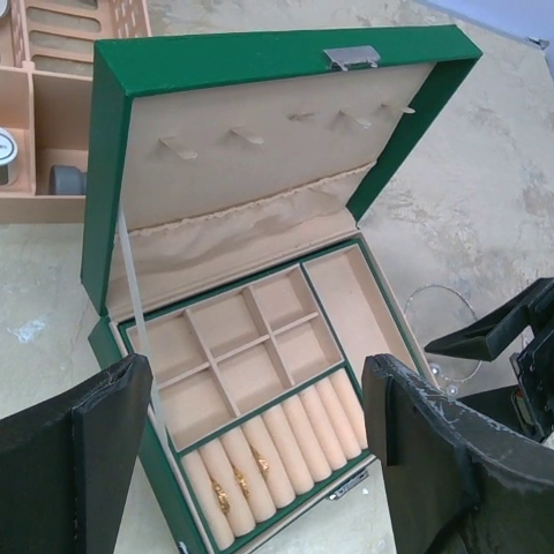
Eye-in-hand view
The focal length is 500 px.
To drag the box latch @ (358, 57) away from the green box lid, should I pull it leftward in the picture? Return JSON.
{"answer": "no"}
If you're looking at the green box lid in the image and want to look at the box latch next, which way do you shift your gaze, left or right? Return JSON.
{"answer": "right"}
